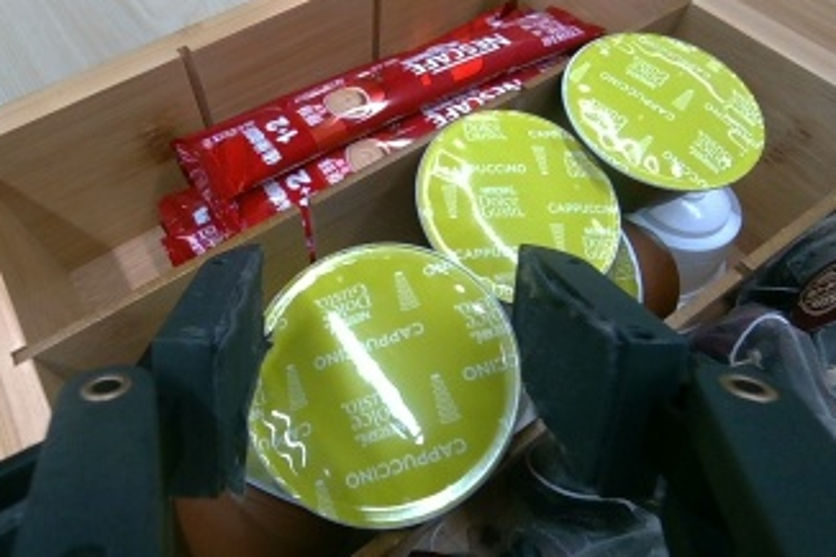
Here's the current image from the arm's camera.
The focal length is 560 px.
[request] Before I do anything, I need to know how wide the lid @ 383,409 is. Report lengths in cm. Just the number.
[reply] 3.9
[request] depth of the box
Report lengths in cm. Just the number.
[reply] 17.0
